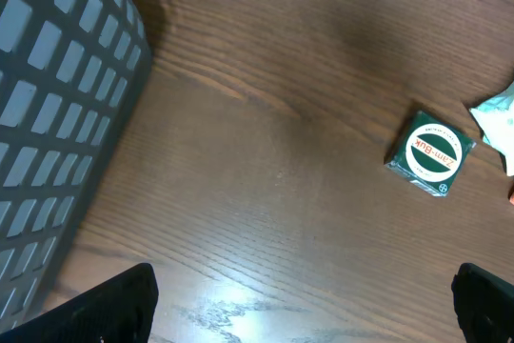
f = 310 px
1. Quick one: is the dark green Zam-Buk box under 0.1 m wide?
Yes
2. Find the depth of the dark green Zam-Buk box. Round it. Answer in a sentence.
The dark green Zam-Buk box sits about 0.30 m away.
